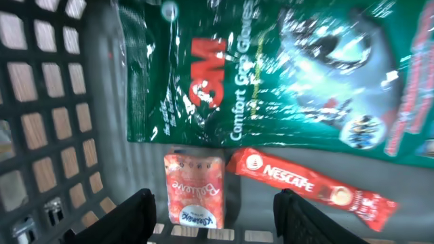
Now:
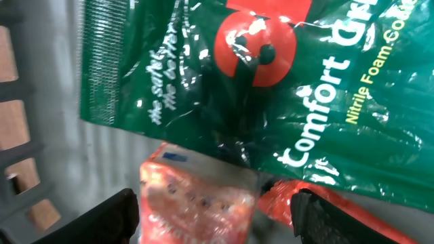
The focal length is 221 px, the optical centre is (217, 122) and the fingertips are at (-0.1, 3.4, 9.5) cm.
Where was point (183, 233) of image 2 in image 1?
[191, 187]
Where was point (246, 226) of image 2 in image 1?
[221, 174]
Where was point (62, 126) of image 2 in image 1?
[112, 151]
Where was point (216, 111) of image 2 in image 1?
[196, 123]
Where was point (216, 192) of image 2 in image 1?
[203, 160]
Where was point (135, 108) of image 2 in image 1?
[157, 130]
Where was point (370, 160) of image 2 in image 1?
[268, 130]
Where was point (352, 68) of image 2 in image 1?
[247, 92]
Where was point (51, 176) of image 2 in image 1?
[108, 183]
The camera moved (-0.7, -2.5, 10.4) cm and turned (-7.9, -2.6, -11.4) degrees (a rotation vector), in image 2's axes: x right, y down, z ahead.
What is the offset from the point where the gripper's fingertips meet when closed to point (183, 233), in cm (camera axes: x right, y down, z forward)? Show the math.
Same point in image 1: (191, 187)
Lens distortion: small
With the camera's turn undone = (191, 187) rotated by (7.9, 2.6, 11.4) degrees = (193, 150)
Parallax in y = 150 - 233 = -83 px
Pixels from centre = 150 - 122 = 28 px
Depth = (focal length * move down - pixels from centre * move ahead) / parallax = (221 * (-2.5) - 28 * 10.4) / (-83) = (-552.5 - 291.2) / (-83) = -843.7 / (-83) = 10.2 cm
Right of the camera = (x - centre x) * depth / focal length = (183 - 217) * 10.2 / 221 = -1.6 cm
Down from the camera = (y - centre y) * depth / focal length = (233 - 122) * 10.2 / 221 = 5.1 cm
From the fingertips = (right, down, depth) - fingertips = (-1.6, 5.1, 10.2) - (-0.1, 3.4, 9.5) = (-1.5, 1.7, 0.7) cm
If I closed now, would that point be between the fingertips? no
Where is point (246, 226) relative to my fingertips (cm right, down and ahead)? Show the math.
Same point in image 1: (221, 174)
Lens distortion: small
With the camera's turn undone = (221, 174) rotated by (7.9, 2.6, 11.4) degrees = (224, 144)
Parallax in y = 144 - 226 = -82 px
Pixels from centre = 144 - 122 = 22 px
Depth = (focal length * move down - pixels from centre * move ahead) / parallax = (221 * (-2.5) - 22 * 10.4) / (-82) = (-552.5 - 228.8) / (-82) = -781.3 / (-82) = 9.5 cm
Right of the camera = (x - centre x) * depth / focal length = (246 - 217) * 9.5 / 221 = 1.2 cm
Down from the camera = (y - centre y) * depth / focal length = (226 - 122) * 9.5 / 221 = 4.5 cm
From the fingertips = (right, down, depth) - fingertips = (1.2, 4.5, 9.5) - (-0.1, 3.4, 9.5) = (1.3, 1.1, 0.0) cm
If I closed now, would that point be between the fingertips? maybe
